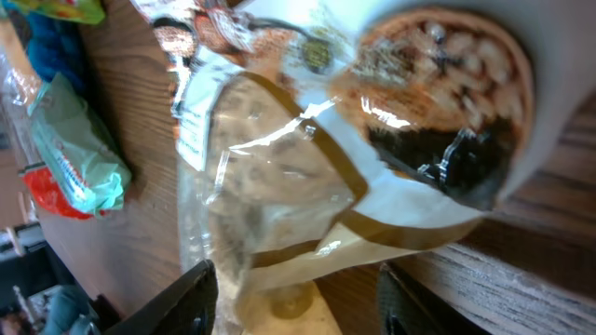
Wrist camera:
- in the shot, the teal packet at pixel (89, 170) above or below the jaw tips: above
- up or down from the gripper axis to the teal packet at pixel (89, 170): down
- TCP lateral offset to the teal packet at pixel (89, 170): left 6.4 inches
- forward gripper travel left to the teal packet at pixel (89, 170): 5.4 inches
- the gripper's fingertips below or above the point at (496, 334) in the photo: above
